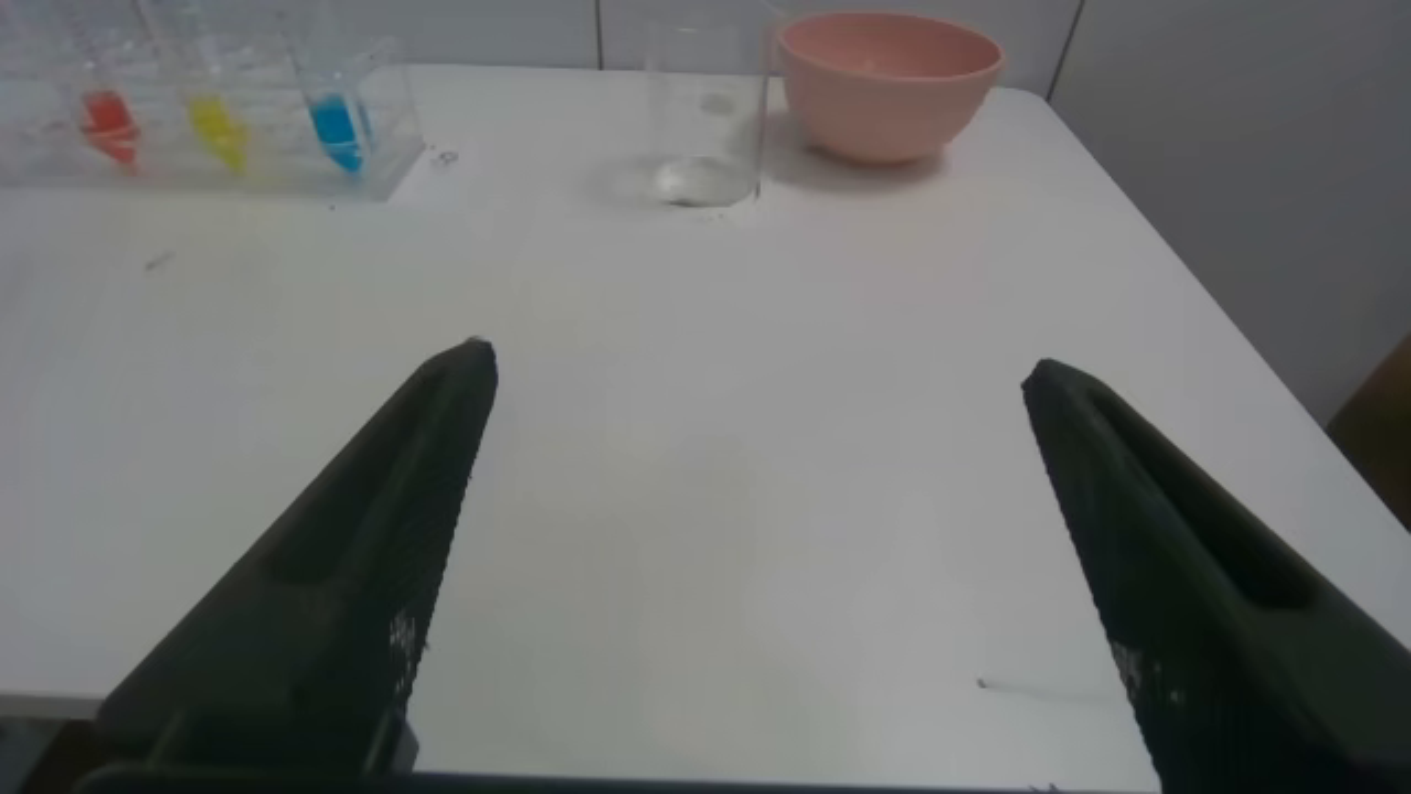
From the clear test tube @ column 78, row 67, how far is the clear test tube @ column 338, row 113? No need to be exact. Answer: 0.20 m
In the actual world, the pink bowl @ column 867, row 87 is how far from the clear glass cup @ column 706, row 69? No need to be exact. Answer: 0.10 m
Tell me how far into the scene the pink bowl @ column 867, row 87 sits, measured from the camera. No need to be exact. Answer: 0.43 m
